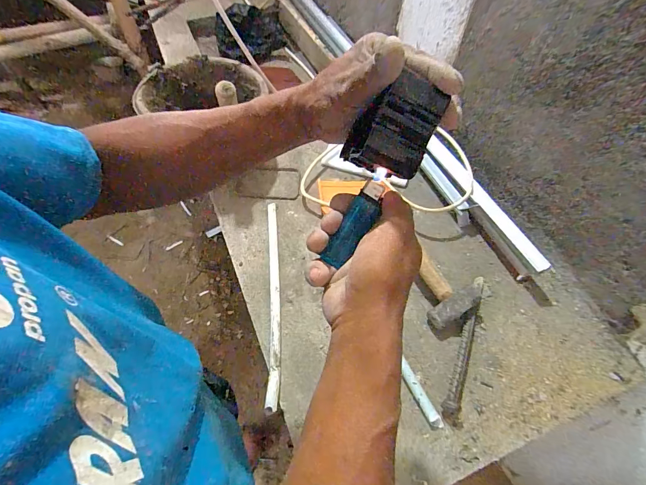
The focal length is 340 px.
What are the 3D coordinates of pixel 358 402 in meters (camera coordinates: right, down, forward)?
(0.022, 0.099, 0.213)

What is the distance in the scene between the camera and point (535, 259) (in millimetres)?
610

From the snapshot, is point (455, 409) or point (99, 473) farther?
point (455, 409)

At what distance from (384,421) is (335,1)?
50.21 inches

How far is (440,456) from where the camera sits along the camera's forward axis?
1.609 feet

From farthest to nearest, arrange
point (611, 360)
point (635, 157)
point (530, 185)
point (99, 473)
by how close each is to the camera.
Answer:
point (530, 185), point (611, 360), point (635, 157), point (99, 473)

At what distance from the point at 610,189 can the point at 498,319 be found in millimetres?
268

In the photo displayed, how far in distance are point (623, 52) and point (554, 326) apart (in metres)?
0.429

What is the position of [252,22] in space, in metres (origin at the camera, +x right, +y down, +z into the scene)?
(-0.227, -0.709, 1.107)

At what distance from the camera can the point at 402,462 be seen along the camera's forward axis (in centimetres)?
48.7

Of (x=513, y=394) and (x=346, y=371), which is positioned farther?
(x=513, y=394)

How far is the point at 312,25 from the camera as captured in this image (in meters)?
1.140

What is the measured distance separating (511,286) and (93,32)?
60.81 inches

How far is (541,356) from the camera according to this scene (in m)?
0.575

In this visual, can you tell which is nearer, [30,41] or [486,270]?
[486,270]

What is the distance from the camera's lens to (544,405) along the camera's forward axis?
53.0 centimetres

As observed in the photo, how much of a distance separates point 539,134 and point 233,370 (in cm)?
110.8

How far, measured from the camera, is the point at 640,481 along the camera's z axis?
638 mm

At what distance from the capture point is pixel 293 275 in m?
0.649

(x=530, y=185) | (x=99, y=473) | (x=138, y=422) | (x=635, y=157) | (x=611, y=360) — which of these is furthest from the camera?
(x=530, y=185)

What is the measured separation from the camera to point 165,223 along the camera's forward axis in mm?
1509

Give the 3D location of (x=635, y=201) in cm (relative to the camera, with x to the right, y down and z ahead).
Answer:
(45.8, -6.0, 50.2)

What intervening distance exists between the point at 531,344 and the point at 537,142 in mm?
357
